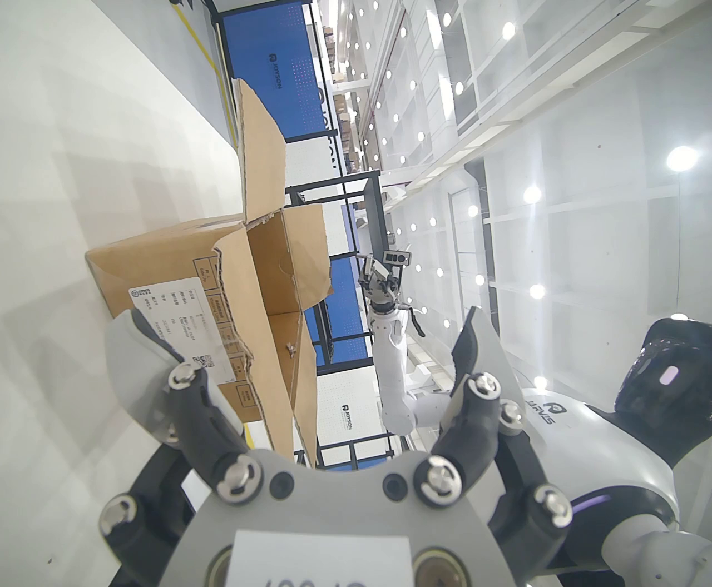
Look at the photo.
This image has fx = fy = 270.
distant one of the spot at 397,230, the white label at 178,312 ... The spot at 397,230.
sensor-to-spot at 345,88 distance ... 20.4 ft.
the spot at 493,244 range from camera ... 16.3 ft.
